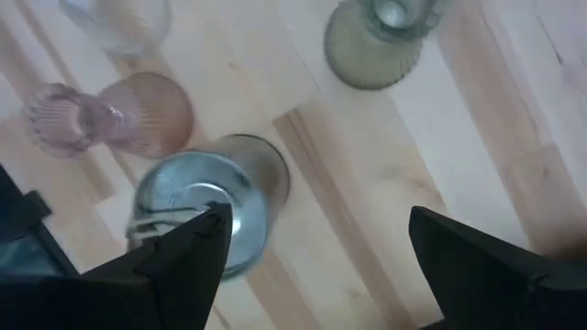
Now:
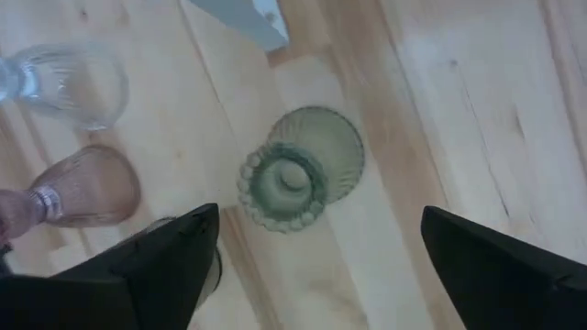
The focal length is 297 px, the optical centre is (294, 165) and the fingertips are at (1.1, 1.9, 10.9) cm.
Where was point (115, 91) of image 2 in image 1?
[159, 15]
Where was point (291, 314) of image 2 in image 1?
[365, 208]
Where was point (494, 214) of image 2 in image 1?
[549, 68]
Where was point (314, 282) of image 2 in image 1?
[386, 171]
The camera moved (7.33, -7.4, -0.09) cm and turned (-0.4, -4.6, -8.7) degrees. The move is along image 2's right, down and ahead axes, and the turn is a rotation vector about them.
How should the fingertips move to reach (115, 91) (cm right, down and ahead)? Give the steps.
Same point in image 1: (159, 15)
Lens distortion: small
With the camera's turn undone = (159, 15) rotated by (0.4, 4.6, 8.7) degrees = (210, 0)
Disparity in x = 210 - 115 = 95 px
Pixels from centre = 210 - 294 = -84 px
Depth = (focal length * move right - pixels from centre * move ahead) / disparity = (297 * 7.33 - (-84) * (-0.09)) / 95 = (2177.01 - 7.56) / 95 = 2169.45 / 95 = 22.8 cm
Right of the camera ~ -13.9 cm
Down from the camera ~ -5.8 cm
Offset = (right, down, depth) - fingertips = (-13.9, -5.8, 22.8) - (1.1, 1.9, 10.9) = (-15.0, -7.7, 11.9) cm
Is that point where the fingertips would close? no
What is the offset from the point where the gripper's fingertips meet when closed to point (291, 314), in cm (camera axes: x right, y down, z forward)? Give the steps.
Same point in image 1: (365, 208)
Lens distortion: small
With the camera's turn undone = (365, 208) rotated by (0.4, 4.6, 8.7) degrees = (383, 219)
Disparity in y = 219 - 314 = -95 px
Pixels from centre = 219 - 165 = 54 px
Depth = (focal length * move down - pixels from centre * move ahead) / disparity = (297 * (-7.4) - 54 * (-0.09)) / (-95) = (-2197.8 - (-4.86)) / (-95) = -2192.94 / (-95) = 23.1 cm
Right of the camera ~ -0.3 cm
Down from the camera ~ 11.7 cm
Offset = (right, down, depth) - fingertips = (-0.3, 11.7, 23.1) - (1.1, 1.9, 10.9) = (-1.4, 9.8, 12.2) cm
Is that point where the fingertips would close? no
